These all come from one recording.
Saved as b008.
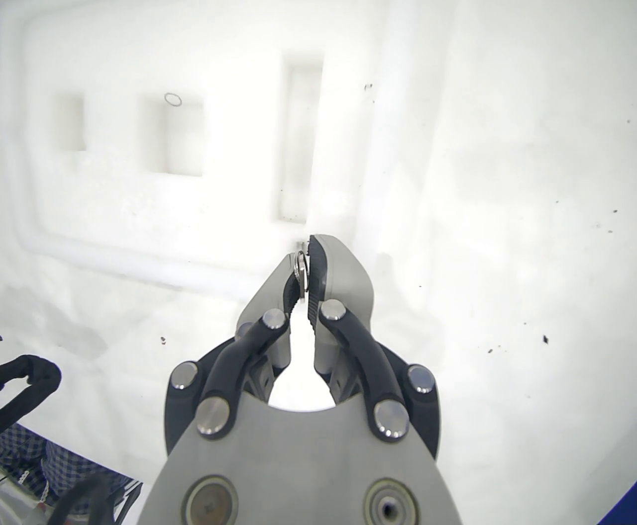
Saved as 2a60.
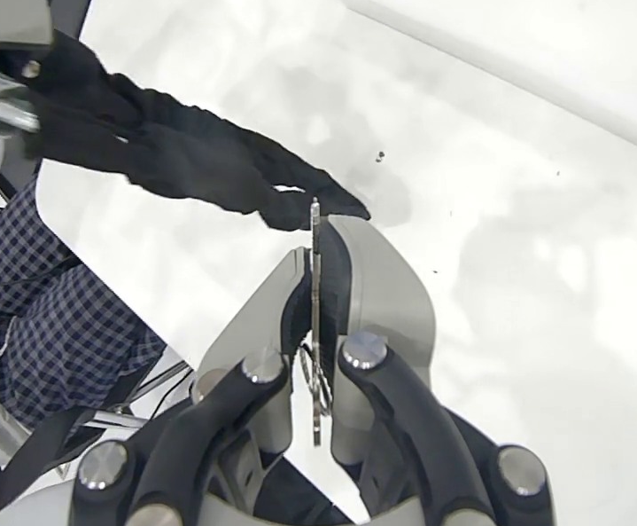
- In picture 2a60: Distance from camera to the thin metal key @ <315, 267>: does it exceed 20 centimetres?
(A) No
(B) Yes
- A
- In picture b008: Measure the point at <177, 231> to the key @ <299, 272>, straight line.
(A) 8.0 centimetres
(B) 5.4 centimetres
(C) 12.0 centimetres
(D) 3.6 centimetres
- C
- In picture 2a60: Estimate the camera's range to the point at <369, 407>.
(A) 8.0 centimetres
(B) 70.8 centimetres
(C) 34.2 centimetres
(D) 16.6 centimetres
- A
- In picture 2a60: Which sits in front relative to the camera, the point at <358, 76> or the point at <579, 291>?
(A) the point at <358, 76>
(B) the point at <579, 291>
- B
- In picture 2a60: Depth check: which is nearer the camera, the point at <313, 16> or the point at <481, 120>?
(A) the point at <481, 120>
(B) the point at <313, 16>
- A
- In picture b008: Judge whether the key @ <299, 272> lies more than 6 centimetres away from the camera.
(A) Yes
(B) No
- A
